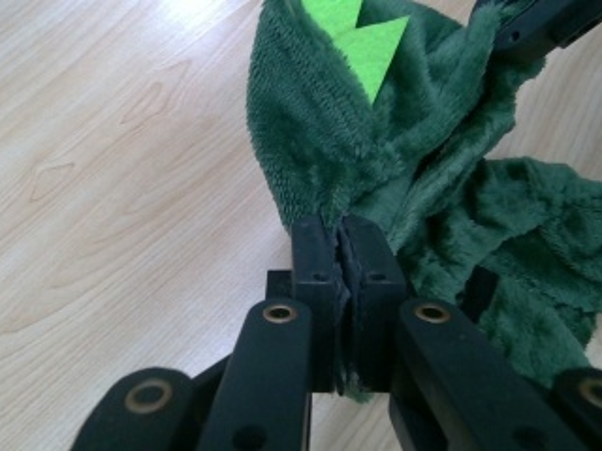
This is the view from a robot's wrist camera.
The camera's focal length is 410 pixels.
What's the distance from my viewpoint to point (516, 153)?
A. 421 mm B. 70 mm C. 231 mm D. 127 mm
C
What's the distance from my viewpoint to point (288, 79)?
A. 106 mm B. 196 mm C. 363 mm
A
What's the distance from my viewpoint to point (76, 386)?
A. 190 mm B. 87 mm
A
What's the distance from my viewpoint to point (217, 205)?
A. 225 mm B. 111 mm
A
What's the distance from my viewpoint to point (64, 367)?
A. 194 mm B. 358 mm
A
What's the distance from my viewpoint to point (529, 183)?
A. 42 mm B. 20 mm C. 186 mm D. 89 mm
C
